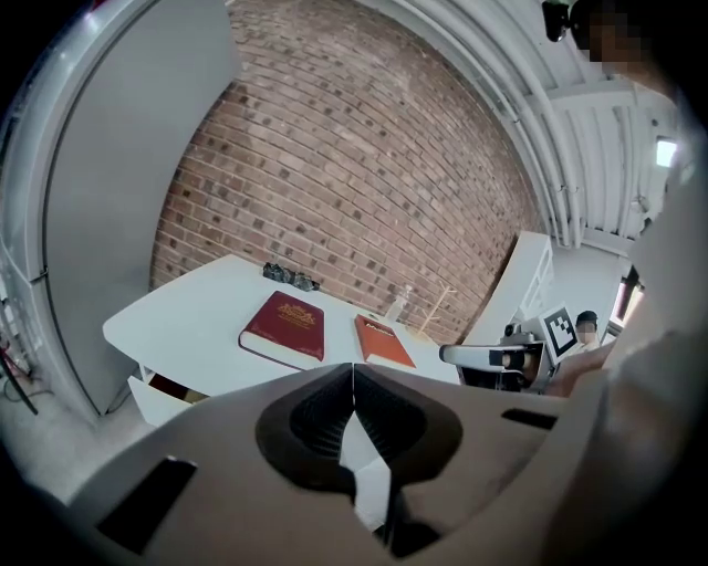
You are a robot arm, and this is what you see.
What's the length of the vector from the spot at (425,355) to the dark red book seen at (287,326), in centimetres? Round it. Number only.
64

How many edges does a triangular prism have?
A triangular prism has nine edges.

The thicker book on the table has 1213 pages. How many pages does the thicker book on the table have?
1213 pages

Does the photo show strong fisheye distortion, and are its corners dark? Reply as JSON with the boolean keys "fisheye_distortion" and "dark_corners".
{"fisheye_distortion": true, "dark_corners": true}

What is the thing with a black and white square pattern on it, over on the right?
It is a square marker panel, like the printed tags used for tracking, on a hand-held device.

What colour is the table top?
The table top is white.

